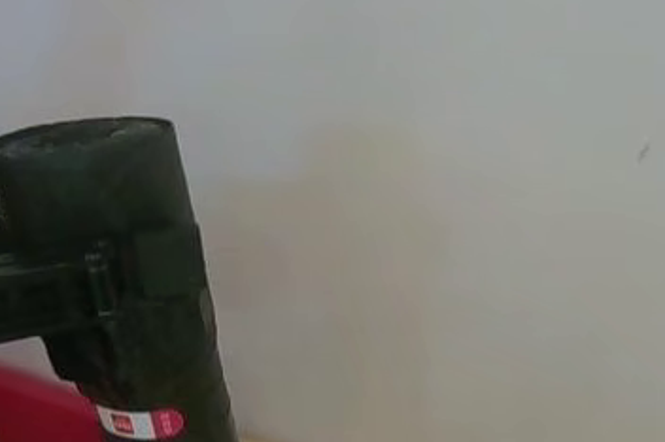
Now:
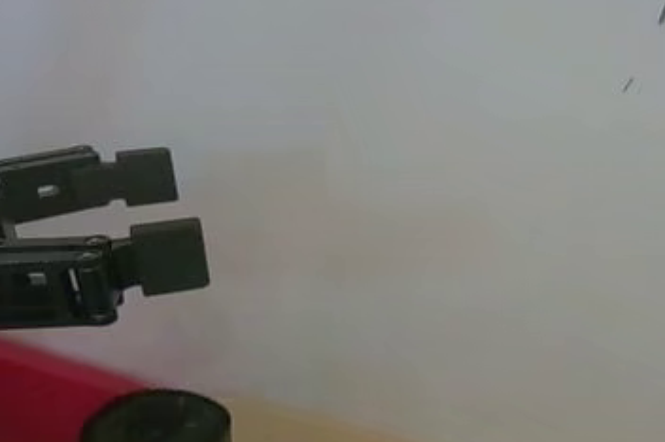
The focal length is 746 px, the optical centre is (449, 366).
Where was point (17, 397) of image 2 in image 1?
[31, 430]
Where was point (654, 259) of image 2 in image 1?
[664, 315]
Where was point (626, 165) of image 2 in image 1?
[639, 225]
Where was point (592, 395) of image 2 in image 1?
out of view
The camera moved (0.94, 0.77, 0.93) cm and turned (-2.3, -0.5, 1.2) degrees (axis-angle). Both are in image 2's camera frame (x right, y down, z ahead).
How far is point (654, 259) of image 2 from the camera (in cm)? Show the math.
In image 1: (664, 315)
Lens distortion: small
With the camera's turn undone = (664, 315) rotated by (2.3, 0.5, -1.2) degrees = (670, 280)
Parallax in y = 280 - 259 = 21 px
Pixels from centre = 280 - 366 = -86 px
Depth = (focal length * move down - pixels from centre * move ahead) / parallax = (746 * 0.77 - (-86) * 0.93) / 21 = (574.42 - (-79.98)) / 21 = 654.4 / 21 = 31.2 cm
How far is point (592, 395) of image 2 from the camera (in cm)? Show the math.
In image 1: out of view, so can't triangulate
Depth ≈ 35.4 cm
